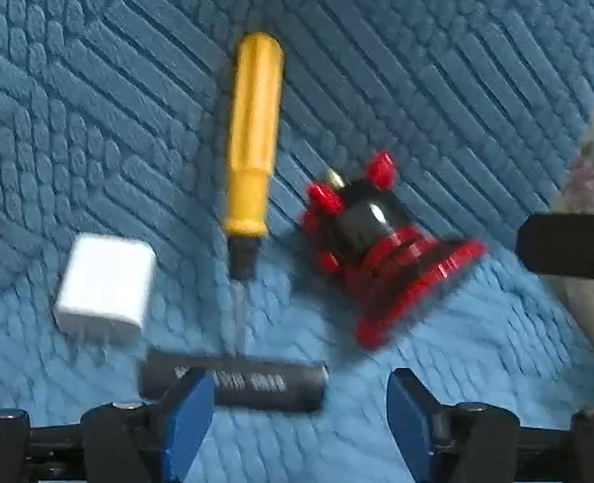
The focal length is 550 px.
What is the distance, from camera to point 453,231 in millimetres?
330

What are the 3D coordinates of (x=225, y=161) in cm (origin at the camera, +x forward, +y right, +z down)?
(26.5, -3.5, -3.9)

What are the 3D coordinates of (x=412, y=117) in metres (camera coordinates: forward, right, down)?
(0.280, 0.061, -0.065)

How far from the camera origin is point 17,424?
0.09 meters

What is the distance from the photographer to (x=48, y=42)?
7.92 inches

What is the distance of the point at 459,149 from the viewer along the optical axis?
29.5 cm

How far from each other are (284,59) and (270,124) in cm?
3.1

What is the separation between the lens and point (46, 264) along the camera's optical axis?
0.26 meters

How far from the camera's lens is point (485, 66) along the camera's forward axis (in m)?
0.26

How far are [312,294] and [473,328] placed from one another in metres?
0.10

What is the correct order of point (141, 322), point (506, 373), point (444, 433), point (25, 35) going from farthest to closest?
point (506, 373)
point (141, 322)
point (25, 35)
point (444, 433)

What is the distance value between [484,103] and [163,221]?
181mm

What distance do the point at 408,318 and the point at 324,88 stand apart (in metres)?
0.12

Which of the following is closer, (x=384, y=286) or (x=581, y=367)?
(x=384, y=286)

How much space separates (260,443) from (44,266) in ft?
0.46

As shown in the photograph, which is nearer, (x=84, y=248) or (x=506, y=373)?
(x=84, y=248)

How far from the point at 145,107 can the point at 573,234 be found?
18.5cm

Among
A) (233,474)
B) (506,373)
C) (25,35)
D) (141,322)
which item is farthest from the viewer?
(506,373)

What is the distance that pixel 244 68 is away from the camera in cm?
23.6

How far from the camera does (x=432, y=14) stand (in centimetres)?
24.1

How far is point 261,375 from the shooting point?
9.68 inches

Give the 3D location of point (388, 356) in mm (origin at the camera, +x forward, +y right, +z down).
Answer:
(282, 48, 60)

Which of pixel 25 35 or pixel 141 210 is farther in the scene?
pixel 141 210
